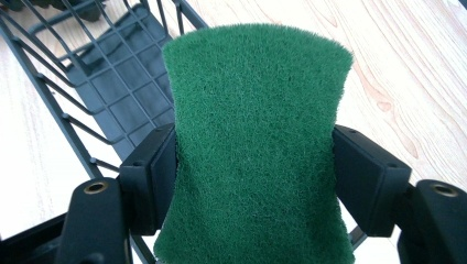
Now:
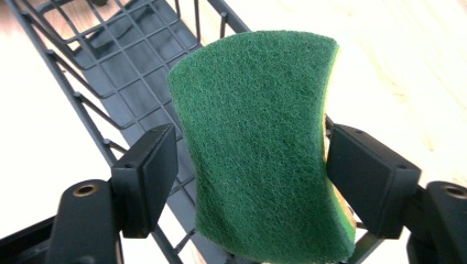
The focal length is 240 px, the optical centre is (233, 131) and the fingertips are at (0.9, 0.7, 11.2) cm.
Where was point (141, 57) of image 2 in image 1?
[131, 73]
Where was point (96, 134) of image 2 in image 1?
[82, 154]
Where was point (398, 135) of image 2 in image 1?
[383, 142]
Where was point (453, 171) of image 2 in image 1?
[438, 174]
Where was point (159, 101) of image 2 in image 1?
[147, 116]
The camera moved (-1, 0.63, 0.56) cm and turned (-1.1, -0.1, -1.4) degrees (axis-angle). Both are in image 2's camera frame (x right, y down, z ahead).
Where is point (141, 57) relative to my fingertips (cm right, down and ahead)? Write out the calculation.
Match in image 1: (131, 73)
Lens distortion: small
Corrected for the turn = (131, 73) rotated by (1.1, 0.1, 1.4) degrees = (133, 66)
Parallax in y = 66 - 57 = 9 px, too small to triangulate
Depth ≈ 19.8 cm
Right of the camera = (x - centre x) * depth / focal length = (141 - 233) * 19.8 / 240 = -7.6 cm
Down from the camera = (y - centre y) * depth / focal length = (57 - 131) * 19.8 / 240 = -6.1 cm
Offset = (right, down, depth) - fingertips = (-7.6, -6.1, 19.8) - (0.9, 0.7, 11.2) = (-8.5, -6.8, 8.6) cm
Between the fingers? no
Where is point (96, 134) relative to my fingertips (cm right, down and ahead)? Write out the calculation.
Match in image 1: (82, 154)
Lens distortion: small
Corrected for the turn = (82, 154) rotated by (1.1, 0.1, 1.4) degrees = (82, 146)
Parallax in x = 82 - 96 = -14 px
Pixels from centre = 82 - 233 = -151 px
Depth = (focal length * move right - pixels from centre * move ahead) / parallax = (240 * (-1) - (-151) * 0.56) / (-14) = (-240 - (-84.56)) / (-14) = -155.44 / (-14) = 11.1 cm
Right of the camera = (x - centre x) * depth / focal length = (96 - 233) * 11.1 / 240 = -6.3 cm
Down from the camera = (y - centre y) * depth / focal length = (134 - 131) * 11.1 / 240 = 0.1 cm
Offset = (right, down, depth) - fingertips = (-6.3, 0.1, 11.1) - (0.9, 0.7, 11.2) = (-7.2, -0.6, -0.1) cm
Between the fingers? no
